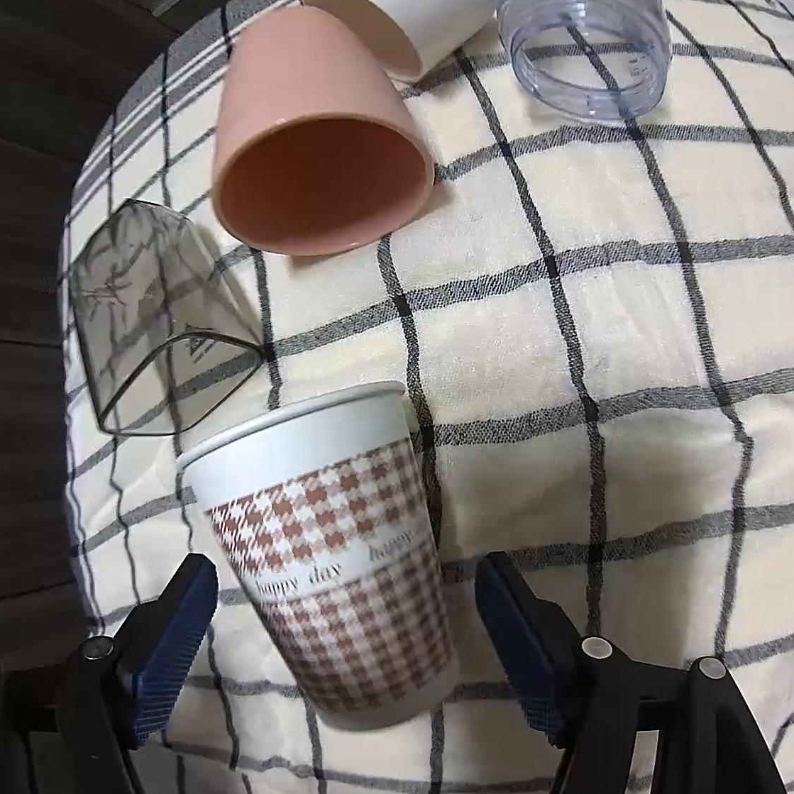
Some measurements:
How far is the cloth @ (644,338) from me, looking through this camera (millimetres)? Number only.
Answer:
117
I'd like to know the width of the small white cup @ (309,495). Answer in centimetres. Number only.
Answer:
5.4
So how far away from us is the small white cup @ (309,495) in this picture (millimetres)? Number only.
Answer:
102
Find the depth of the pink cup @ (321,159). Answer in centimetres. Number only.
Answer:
14.1
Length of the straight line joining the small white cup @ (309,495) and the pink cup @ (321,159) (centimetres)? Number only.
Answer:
12.8
